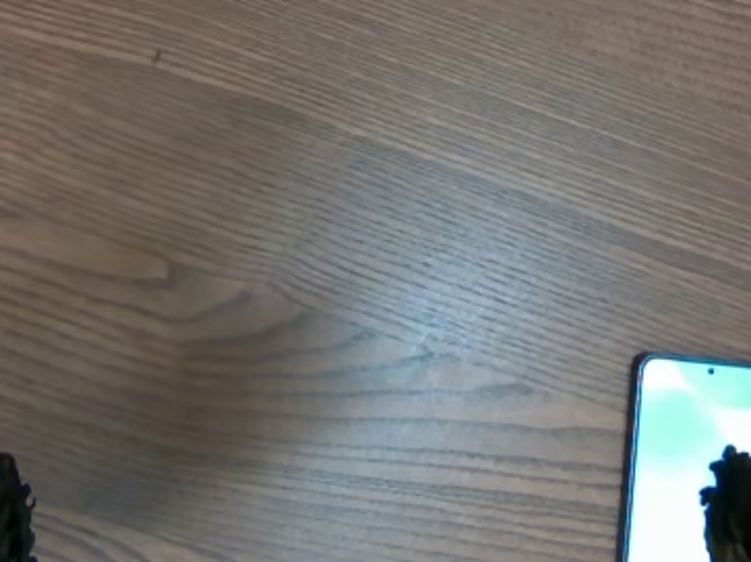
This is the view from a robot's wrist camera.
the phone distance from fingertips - 29.8 cm
